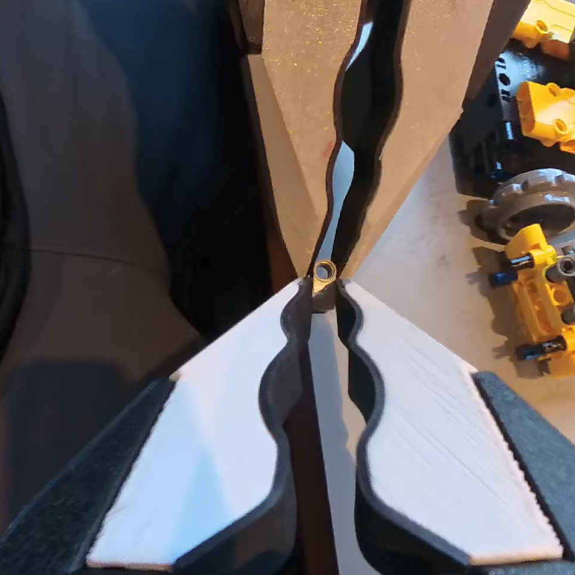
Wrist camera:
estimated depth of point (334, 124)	13.2 centimetres.
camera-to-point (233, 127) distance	32.9 centimetres.
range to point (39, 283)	23.6 centimetres.
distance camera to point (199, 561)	6.1 centimetres.
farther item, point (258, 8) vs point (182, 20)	Point (182, 20).
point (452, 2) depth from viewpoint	12.9 centimetres.
